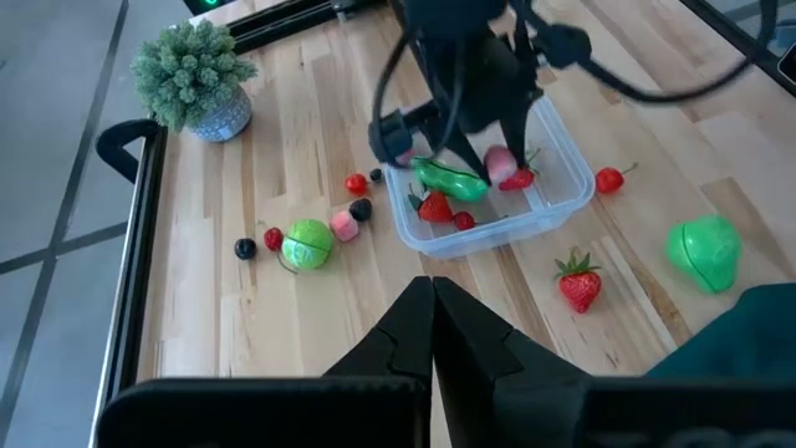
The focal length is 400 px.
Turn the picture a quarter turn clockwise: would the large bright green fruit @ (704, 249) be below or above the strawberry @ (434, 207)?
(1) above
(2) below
2
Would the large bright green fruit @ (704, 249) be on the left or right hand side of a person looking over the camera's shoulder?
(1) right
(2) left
1
